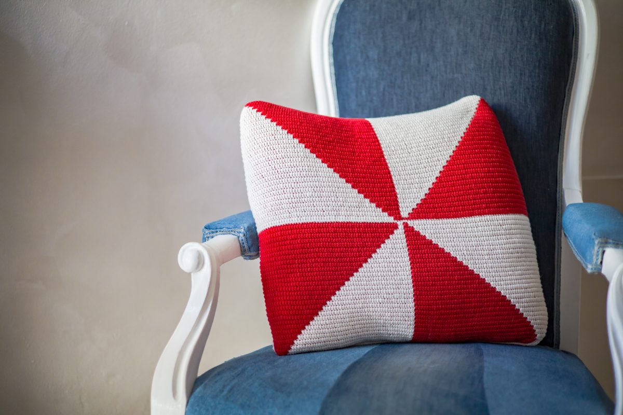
please estimate depth for the crochet pillow located at (390, 228)
No need to be exact. Reply in plain English.
The depth is 943 mm.

Looking at the crochet pillow located at (390, 228), how wide is it? No need to be exact. Reply in plain English.
Around 420 mm, I'd say.

